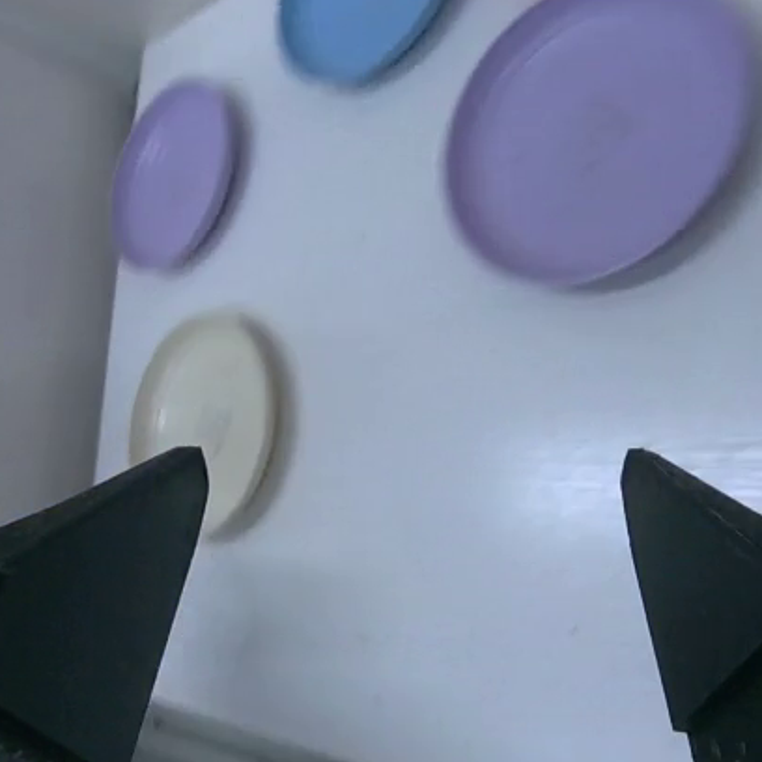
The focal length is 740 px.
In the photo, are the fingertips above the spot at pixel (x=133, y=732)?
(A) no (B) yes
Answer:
(B) yes
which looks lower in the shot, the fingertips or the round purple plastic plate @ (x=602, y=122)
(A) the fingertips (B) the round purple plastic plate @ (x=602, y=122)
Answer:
(A) the fingertips
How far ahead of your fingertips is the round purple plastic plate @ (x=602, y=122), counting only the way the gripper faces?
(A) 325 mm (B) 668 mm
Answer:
(A) 325 mm
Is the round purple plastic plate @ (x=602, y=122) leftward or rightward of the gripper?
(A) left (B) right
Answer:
(B) right
